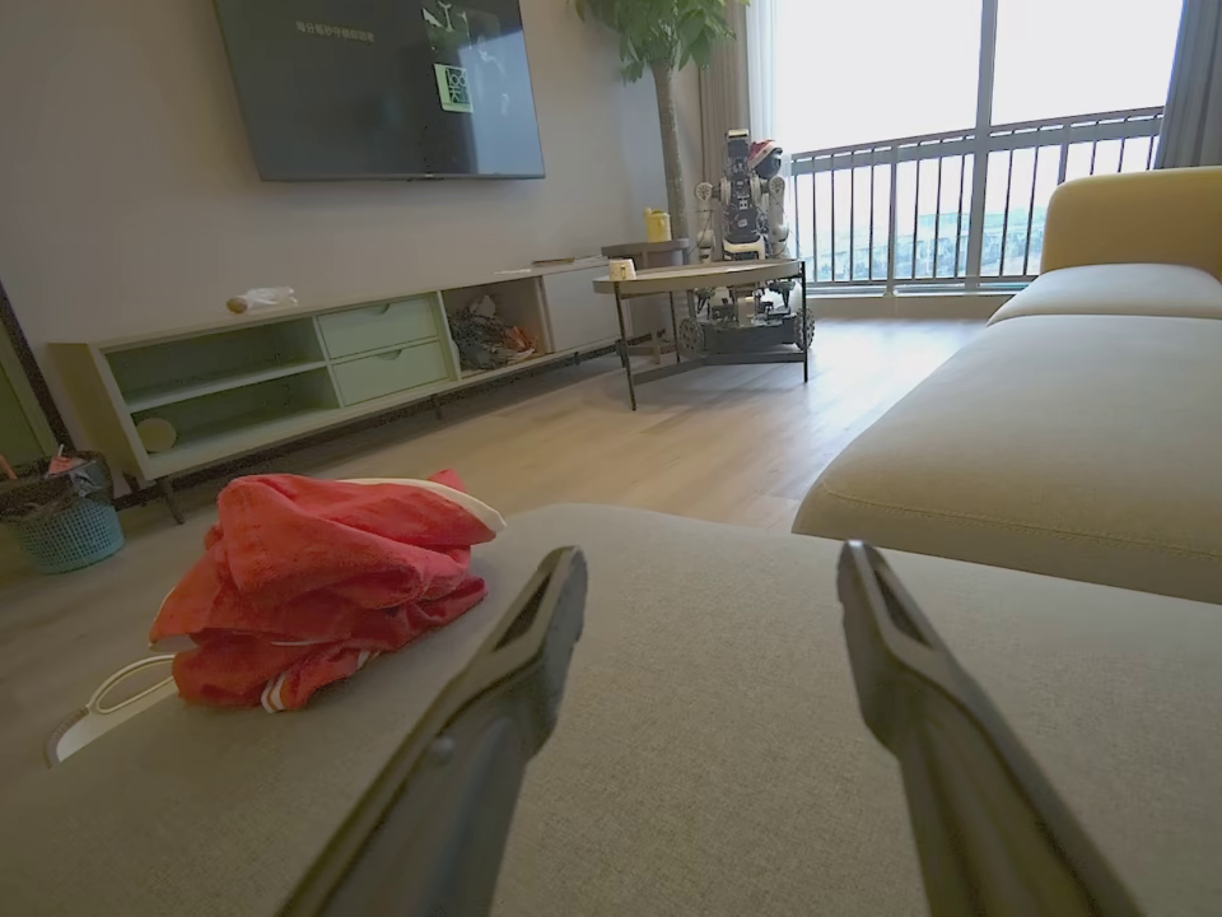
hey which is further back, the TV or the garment the TV
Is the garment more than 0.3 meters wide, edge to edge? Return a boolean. false
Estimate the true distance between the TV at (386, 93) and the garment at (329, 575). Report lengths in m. 2.61 meters
